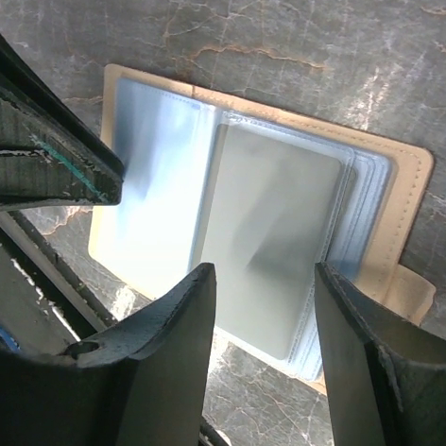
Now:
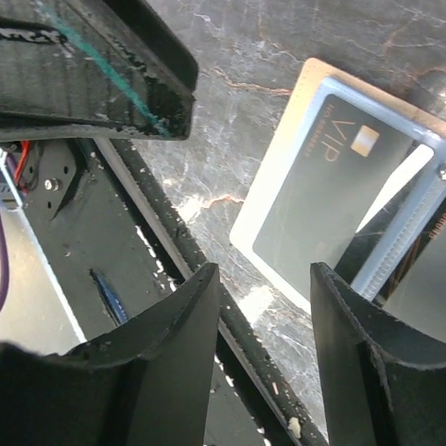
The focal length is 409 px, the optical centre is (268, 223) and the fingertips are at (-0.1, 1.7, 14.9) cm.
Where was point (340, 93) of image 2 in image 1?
[136, 89]
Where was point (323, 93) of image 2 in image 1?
[123, 93]
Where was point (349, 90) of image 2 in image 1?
[141, 85]
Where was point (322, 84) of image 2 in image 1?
[121, 86]
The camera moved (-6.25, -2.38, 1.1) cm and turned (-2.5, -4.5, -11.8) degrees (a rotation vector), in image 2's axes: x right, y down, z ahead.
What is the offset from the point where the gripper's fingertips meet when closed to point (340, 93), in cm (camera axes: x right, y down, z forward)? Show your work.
Same point in image 1: (136, 89)
Lens distortion: small
Corrected for the turn = (136, 89) rotated by (2.5, 4.5, 11.8) degrees = (200, 51)
Parallax in x = 200 - 340 = -140 px
Pixels from centre = 200 - 268 = -68 px
Depth = (focal length × move right - pixels from centre × move ahead) / parallax = (409 × (-6.25) - (-68) × 1.1) / (-140) = (-2556.25 - (-74.8)) / (-140) = -2481.45 / (-140) = 17.7 cm
Right of the camera = (x - centre x) × depth / focal length = (340 - 268) × 17.7 / 409 = 3.1 cm
Down from the camera = (y - centre y) × depth / focal length = (93 - 223) × 17.7 / 409 = -5.6 cm
From the fingertips = (right, down, depth) - fingertips = (3.1, -5.6, 17.7) - (-0.1, 1.7, 14.9) = (3.2, -7.3, 2.8) cm
If I closed now, would that point be between the fingertips? no
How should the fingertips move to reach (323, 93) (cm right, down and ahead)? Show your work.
Same point in image 1: (123, 93)
Lens distortion: small
Corrected for the turn = (123, 93) rotated by (2.5, 4.5, 11.8) degrees = (187, 53)
Parallax in x = 187 - 323 = -136 px
Pixels from centre = 187 - 268 = -81 px
Depth = (focal length × move right - pixels from centre × move ahead) / parallax = (409 × (-6.25) - (-81) × 1.1) / (-136) = (-2556.25 - (-89.1)) / (-136) = -2467.15 / (-136) = 18.1 cm
Right of the camera = (x - centre x) × depth / focal length = (323 - 268) × 18.1 / 409 = 2.4 cm
Down from the camera = (y - centre y) × depth / focal length = (93 - 223) × 18.1 / 409 = -5.8 cm
From the fingertips = (right, down, depth) - fingertips = (2.4, -5.8, 18.1) - (-0.1, 1.7, 14.9) = (2.5, -7.5, 3.2) cm
If I closed now, would that point be between the fingertips? no
